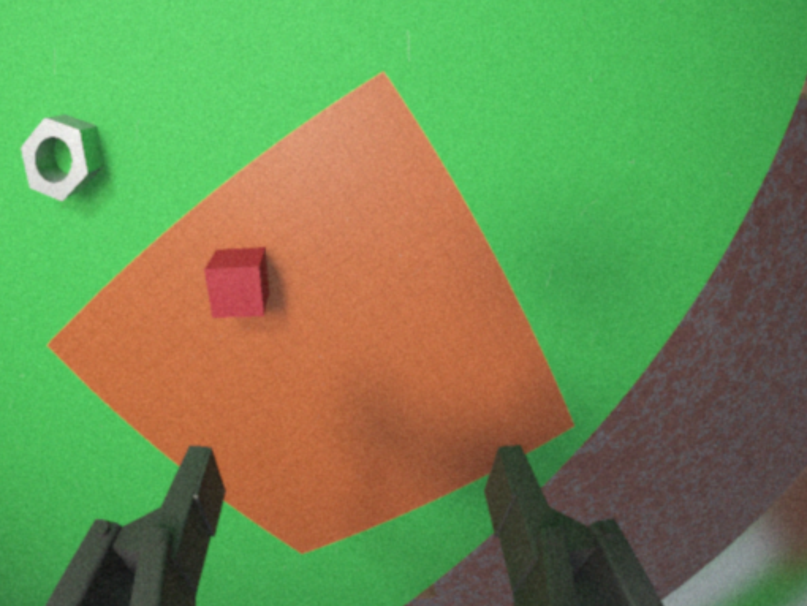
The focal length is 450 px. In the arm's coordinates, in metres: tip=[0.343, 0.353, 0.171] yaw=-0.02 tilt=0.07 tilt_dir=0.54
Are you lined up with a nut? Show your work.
Nut: at (46, 162)
Where the gripper would land: (339, 274)
Gap right in the picture ≈ -0.156 m
Gap up in the picture ≈ 0.079 m
Picture right, in the arm's axes = (cos(yaw), sin(yaw)) = (cos(-0.02), sin(-0.02)) = (1.000, -0.020)
Picture up, in the arm's axes = (-sin(yaw), cos(yaw)) = (0.020, 1.000)
Move = gap right × picture right + gap up × picture up = -0.156 × (1.000, -0.020) + 0.079 × (0.020, 1.000) = (-0.154, 0.082) m
New position = tip + move = (0.343, 0.353) + (-0.154, 0.082) = (0.189, 0.435) m
Length of the move = √((-0.154)² + 0.082²) = 0.174 m
Lined up (within 0.02 m)? 0.174 ≥ 0.02, so no
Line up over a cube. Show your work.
Cube: at (238, 282)
Where the gripper would land: (339, 274)
Gap right in the picture ≈ -0.049 m
Gap up in the picture ≈ 0.010 m
Picture right, in the arm's axes = (cos(yaw), sin(yaw)) = (cos(-0.02), sin(-0.02)) = (1.000, -0.020)
Picture up, in the arm's axes = (-sin(yaw), cos(yaw)) = (0.020, 1.000)
Move = gap right × picture right + gap up × picture up = -0.049 × (1.000, -0.020) + 0.010 × (0.020, 1.000) = (-0.049, 0.011) m
New position = tip + move = (0.343, 0.353) + (-0.049, 0.011) = (0.294, 0.364) m
Length of the move = √((-0.049)² + 0.011²) = 0.050 m
Already lined up (within 0.02 m)? 0.050 ≥ 0.02, so no
